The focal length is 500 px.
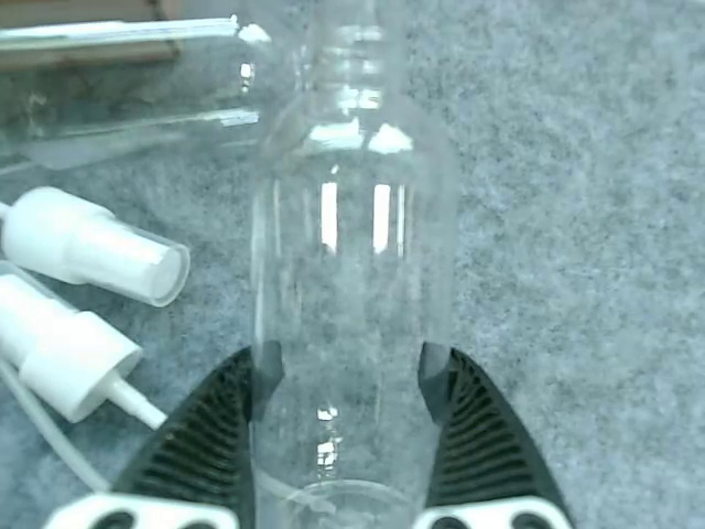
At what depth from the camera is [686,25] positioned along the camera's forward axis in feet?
0.578

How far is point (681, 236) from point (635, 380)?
0.160 feet

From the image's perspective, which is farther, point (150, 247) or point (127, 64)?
point (127, 64)

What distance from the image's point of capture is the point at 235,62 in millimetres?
159

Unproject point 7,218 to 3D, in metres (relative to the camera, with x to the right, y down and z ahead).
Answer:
(-0.091, -0.012, 0.126)

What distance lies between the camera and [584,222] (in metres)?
0.154

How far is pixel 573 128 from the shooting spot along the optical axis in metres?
0.162

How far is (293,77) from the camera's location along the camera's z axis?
6.28 inches

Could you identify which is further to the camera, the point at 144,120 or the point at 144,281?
the point at 144,120

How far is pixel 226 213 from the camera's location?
147 mm

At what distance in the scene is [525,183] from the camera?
15.6cm

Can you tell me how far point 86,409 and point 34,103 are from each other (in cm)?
9.5

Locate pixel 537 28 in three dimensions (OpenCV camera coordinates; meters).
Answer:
(0.059, -0.081, 0.171)

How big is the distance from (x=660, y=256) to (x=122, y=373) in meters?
0.159

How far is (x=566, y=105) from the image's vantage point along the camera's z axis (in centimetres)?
16.4

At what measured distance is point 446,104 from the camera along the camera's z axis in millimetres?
161

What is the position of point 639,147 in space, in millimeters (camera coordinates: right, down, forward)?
(89, -38, 162)

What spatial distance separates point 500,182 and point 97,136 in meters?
0.124

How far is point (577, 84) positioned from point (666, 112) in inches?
1.23

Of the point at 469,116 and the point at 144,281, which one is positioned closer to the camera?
the point at 144,281

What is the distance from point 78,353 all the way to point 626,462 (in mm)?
147
